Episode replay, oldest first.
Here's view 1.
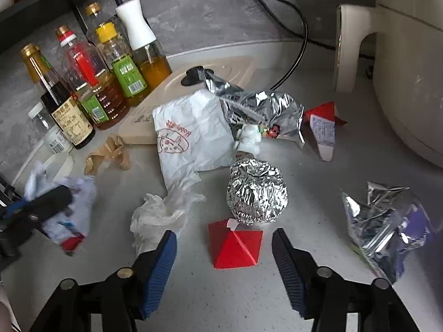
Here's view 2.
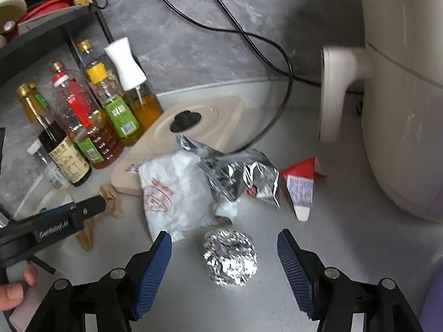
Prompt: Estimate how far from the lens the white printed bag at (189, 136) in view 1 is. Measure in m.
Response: 0.208 m

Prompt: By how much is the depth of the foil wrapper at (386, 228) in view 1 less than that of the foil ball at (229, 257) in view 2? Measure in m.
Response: 0.067 m

